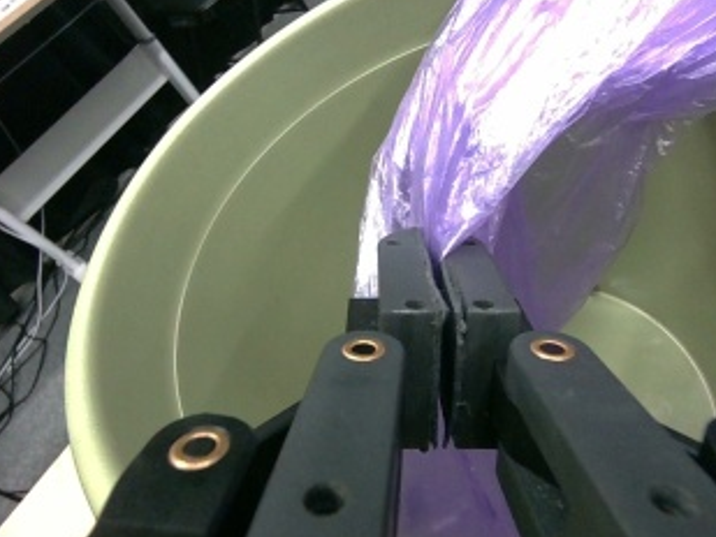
- the bag at <545, 116> z-depth: 0.102 meters
- est. distance pixel <473, 61> to pixel <228, 146>: 0.106 meters
- pixel <177, 327> camera range: 0.166 meters
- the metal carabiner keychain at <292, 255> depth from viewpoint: no metal carabiner keychain in this image
